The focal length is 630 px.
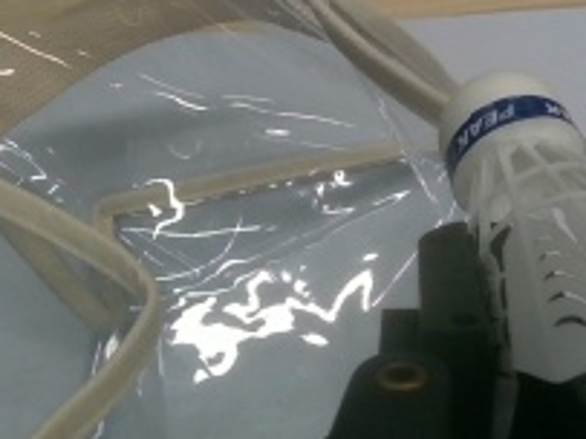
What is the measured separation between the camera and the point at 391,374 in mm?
73

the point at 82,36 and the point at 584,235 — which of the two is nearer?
the point at 584,235

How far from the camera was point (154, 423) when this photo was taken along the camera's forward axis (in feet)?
1.00

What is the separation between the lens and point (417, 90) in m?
0.16

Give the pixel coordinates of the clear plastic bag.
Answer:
[174, 249]

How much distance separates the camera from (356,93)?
35.2 centimetres

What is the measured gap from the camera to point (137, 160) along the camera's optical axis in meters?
0.33

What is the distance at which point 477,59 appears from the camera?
36.5 cm

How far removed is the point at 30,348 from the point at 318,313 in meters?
0.13

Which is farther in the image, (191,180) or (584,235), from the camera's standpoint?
(191,180)

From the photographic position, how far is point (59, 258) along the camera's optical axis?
0.874 feet

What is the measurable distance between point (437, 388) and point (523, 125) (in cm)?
6.1

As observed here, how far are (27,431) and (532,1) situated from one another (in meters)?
0.38

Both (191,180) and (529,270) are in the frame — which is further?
(191,180)

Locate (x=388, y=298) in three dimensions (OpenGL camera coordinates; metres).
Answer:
(0.050, -0.041, -0.321)

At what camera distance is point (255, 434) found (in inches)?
11.95

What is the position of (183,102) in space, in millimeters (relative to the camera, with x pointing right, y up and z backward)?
(-55, 61, -343)

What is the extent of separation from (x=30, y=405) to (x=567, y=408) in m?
0.28
